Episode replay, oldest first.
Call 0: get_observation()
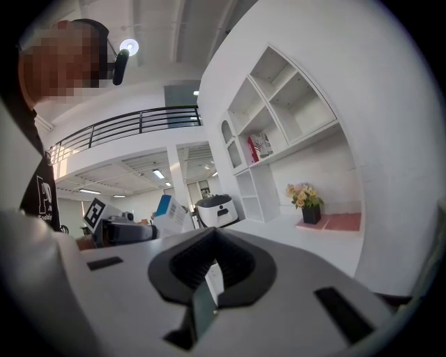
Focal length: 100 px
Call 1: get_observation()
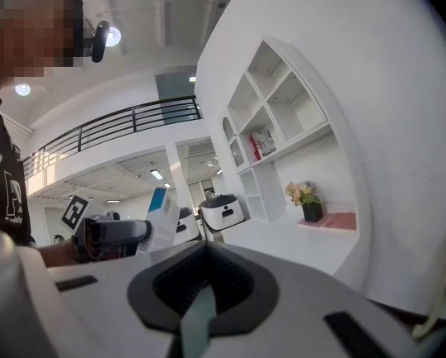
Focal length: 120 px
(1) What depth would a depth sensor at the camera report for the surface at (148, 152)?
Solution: 236.6 cm.
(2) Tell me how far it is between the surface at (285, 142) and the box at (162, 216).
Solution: 74.2 cm.
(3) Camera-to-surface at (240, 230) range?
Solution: 107.7 cm.
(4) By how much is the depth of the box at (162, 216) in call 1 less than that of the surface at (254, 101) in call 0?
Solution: 72.6 cm.
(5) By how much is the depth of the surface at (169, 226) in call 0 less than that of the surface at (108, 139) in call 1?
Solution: 196.4 cm.
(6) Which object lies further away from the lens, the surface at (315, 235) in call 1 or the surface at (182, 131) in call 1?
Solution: The surface at (182, 131) in call 1.
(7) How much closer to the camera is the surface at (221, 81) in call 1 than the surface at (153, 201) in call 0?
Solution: 346.2 cm.
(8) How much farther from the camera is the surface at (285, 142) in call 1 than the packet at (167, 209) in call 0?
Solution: 53.4 cm.
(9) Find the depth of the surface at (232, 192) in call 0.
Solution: 183.1 cm.
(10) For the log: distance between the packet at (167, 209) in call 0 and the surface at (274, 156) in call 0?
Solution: 70.3 cm.
